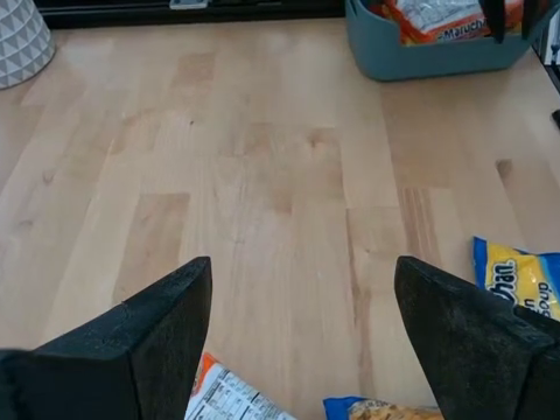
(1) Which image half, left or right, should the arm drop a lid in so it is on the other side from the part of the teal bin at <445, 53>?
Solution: left
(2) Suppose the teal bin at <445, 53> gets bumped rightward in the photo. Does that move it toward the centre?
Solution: no
